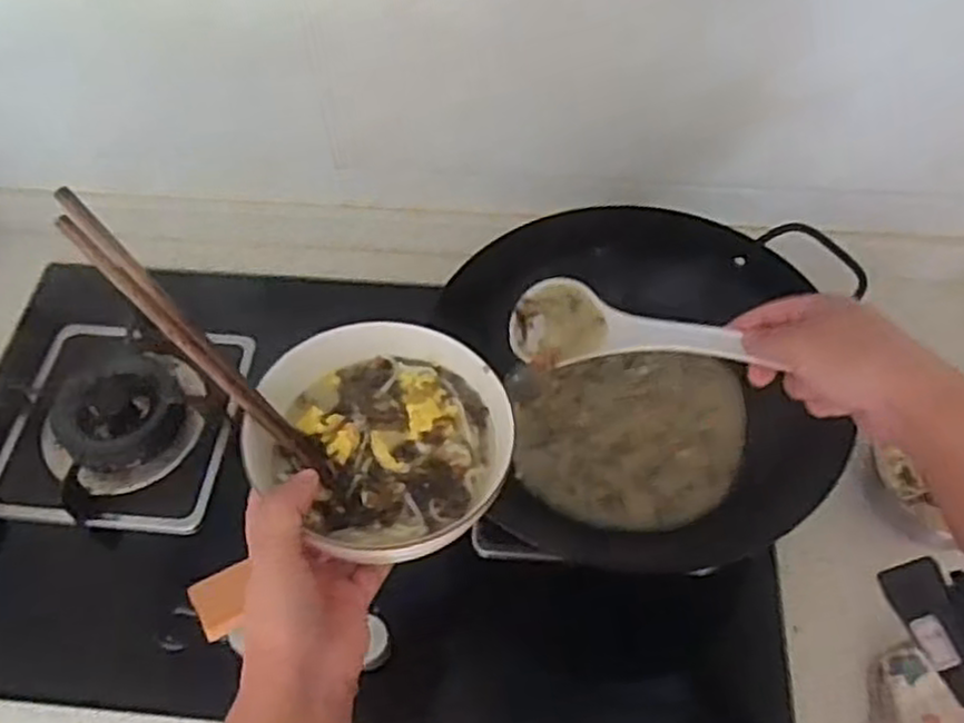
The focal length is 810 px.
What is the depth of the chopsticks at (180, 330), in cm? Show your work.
Edge pixels: (53, 196), (331, 482)
Physical size ~ 21.8 cm
Apparent size = sqrt((331 - 53)**2 + (482 - 196)**2) = 399 px
Depth = focal length * physical size / apparent size = 810 * 21.8 / 399 = 44.3 cm
